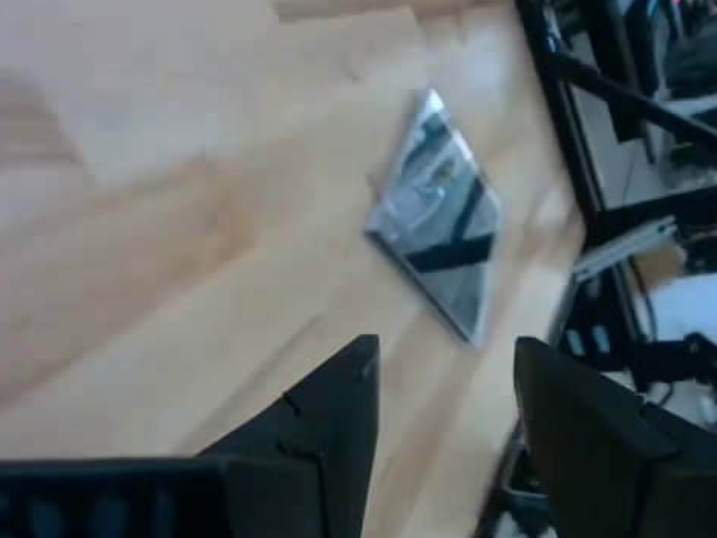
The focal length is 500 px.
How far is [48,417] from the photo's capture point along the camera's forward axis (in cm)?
16.4

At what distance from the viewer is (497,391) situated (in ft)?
1.45

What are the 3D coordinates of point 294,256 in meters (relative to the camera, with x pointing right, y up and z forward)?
(-0.032, 0.006, 0.264)

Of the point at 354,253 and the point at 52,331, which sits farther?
the point at 354,253

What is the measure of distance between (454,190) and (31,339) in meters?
0.33

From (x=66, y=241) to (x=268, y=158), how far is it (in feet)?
0.35

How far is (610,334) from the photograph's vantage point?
72.9 cm

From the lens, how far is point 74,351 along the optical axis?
6.82 inches

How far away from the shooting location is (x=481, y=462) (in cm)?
39.1

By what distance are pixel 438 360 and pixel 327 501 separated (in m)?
0.32

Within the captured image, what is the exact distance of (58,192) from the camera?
0.578 feet

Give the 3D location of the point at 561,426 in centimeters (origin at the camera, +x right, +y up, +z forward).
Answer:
(3.4, -2.6, 7.9)

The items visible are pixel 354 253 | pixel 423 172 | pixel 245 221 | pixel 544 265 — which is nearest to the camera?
pixel 245 221

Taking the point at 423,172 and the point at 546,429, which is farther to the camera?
the point at 423,172

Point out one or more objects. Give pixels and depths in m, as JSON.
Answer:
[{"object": "case", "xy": [437, 233], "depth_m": 0.381}]

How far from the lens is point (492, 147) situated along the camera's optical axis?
51.1 centimetres

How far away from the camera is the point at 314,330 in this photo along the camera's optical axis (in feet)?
0.88

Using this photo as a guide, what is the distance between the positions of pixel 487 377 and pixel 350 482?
1.252 feet
